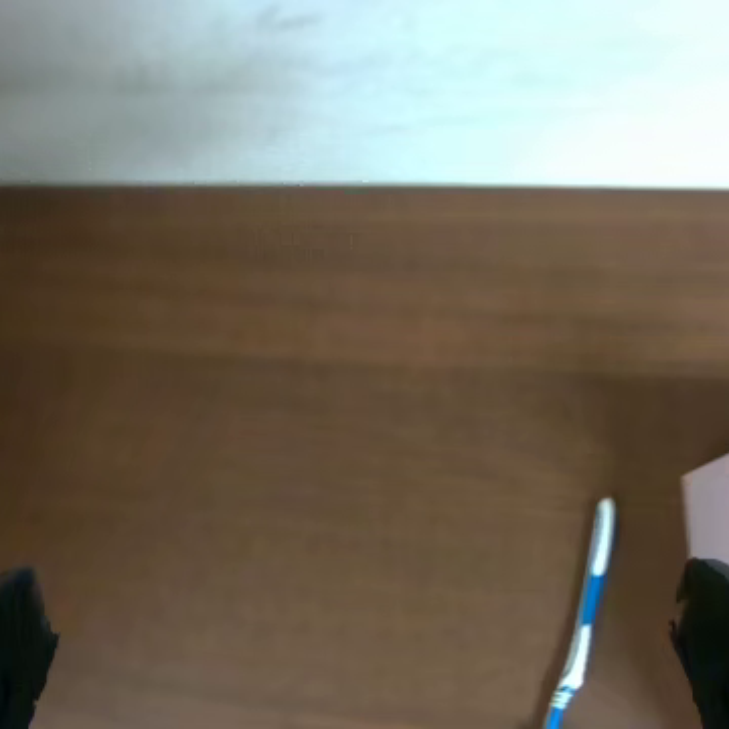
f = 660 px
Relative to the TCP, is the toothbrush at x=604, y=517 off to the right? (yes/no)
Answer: Yes.
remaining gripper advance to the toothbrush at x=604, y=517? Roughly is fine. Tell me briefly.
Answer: Looks like 11 in.
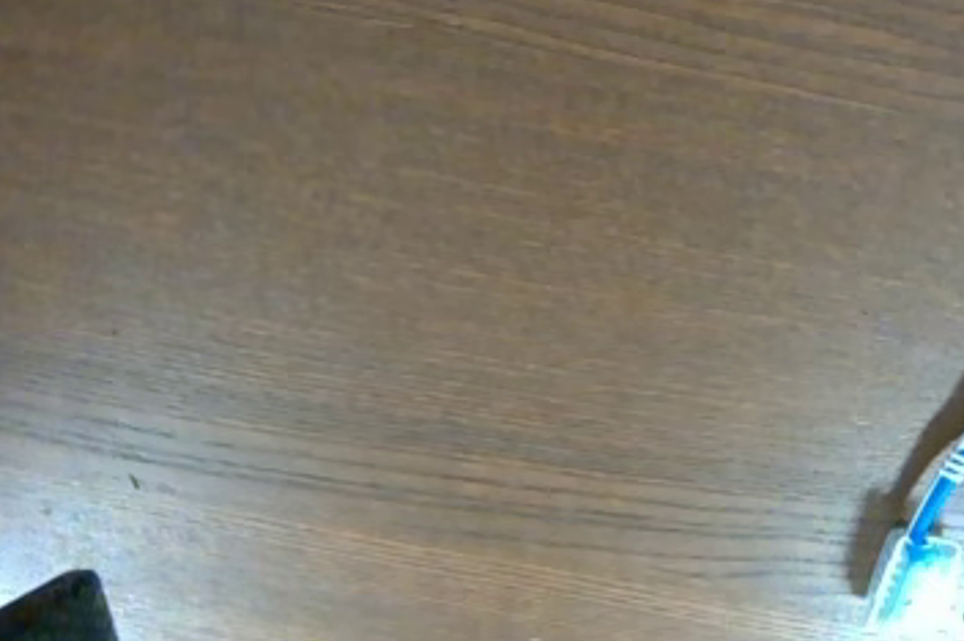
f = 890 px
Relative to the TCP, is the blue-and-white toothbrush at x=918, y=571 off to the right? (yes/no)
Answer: Yes.
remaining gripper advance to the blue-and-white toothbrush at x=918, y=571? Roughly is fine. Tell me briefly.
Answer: Looks like 6 in.
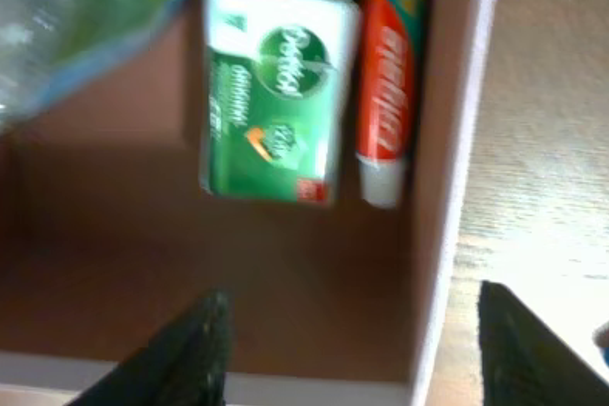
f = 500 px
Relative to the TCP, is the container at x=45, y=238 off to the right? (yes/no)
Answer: No.
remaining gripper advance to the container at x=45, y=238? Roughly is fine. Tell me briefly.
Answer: Looks like 5 in.
